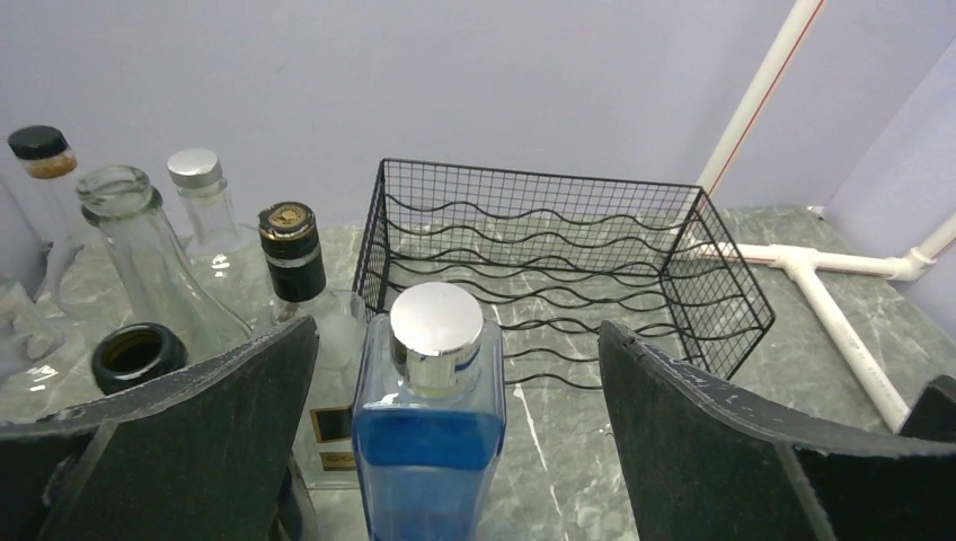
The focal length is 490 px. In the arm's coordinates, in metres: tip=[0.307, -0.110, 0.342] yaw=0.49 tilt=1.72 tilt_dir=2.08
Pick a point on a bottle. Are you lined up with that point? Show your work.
Bottle: pixel (430, 393)
Going straight down, the gripper lands at: (441, 431)
Gap right in the image: about -0.007 m
Gap up in the image: about 0.007 m
Image right, in the arm's axes = (cos(yaw), sin(yaw)) = (cos(0.49), sin(0.49)) = (0.882, 0.471)
Image up, in the arm's axes = (-sin(yaw), cos(yaw)) = (-0.471, 0.882)
Move = gap right * image right + gap up * image up = -0.007 * (0.882, 0.471) + 0.007 * (-0.471, 0.882) = (-0.009, 0.003) m
Goal = tip + move = (0.307, -0.110) + (-0.009, 0.003) = (0.298, -0.107) m
Distance to move = sqrt((-0.009)^2 + 0.003^2) = 0.009 m
Lined up (within 0.02 m)? 0.009 < 0.02, so yes
